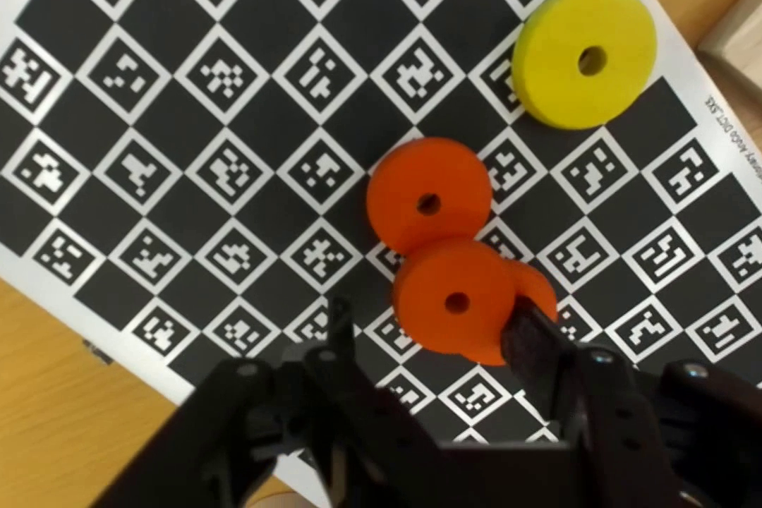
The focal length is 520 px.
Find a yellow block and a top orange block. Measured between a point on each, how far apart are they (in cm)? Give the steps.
Yellow block: at (587, 85), depth ≈ 14.0 cm
Top orange block: at (439, 286), depth ≈ 15.1 cm
Gap in the image plane ≈ 6.7 cm
Depth gap = 15.1 - 14.0 = 1.1 cm
Straight-line distance = √(gap in the image plane² + depth gap²) = √(6.7² + 1.1²) = 6.8 cm
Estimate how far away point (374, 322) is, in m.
0.180
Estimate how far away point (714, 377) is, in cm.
11.4
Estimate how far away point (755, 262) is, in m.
0.172
